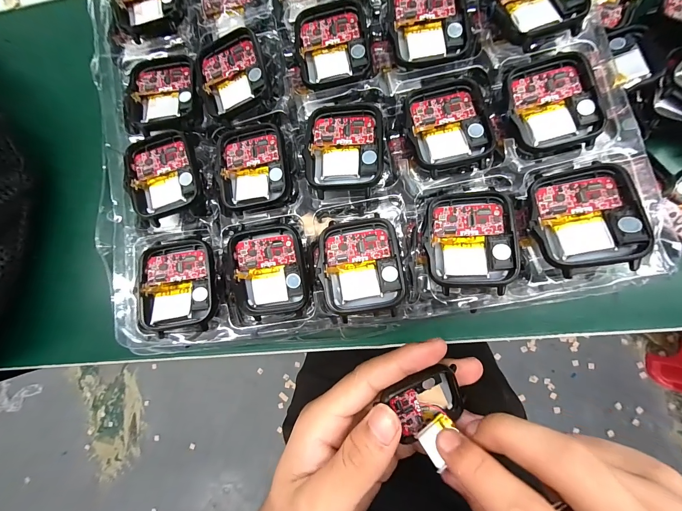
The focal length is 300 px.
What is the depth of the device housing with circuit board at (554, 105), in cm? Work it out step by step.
Edge pixels: (539, 62), (566, 151)
True size ≈ 4.4 cm
Apparent size = √((566 - 539)² + (151 - 62)²) = 93 px
Depth = focal length × true size / apparent size = 300 × 4.4 / 93 = 14.2 cm
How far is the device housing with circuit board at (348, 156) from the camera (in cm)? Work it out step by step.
Edge pixels: (343, 105), (343, 189)
True size ≈ 4.2 cm
Apparent size = 189 - 105 = 84 px
Depth = focal length × true size / apparent size = 300 × 4.2 / 84 = 15.0 cm
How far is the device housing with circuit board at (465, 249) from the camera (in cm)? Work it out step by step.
Edge pixels: (470, 192), (470, 287)
True size ≈ 4.3 cm
Apparent size = 287 - 192 = 95 px
Depth = focal length × true size / apparent size = 300 × 4.3 / 95 = 13.6 cm
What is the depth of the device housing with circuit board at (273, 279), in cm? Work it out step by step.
Edge pixels: (259, 226), (259, 321)
True size ≈ 4.8 cm
Apparent size = 321 - 226 = 95 px
Depth = focal length × true size / apparent size = 300 × 4.8 / 95 = 15.2 cm
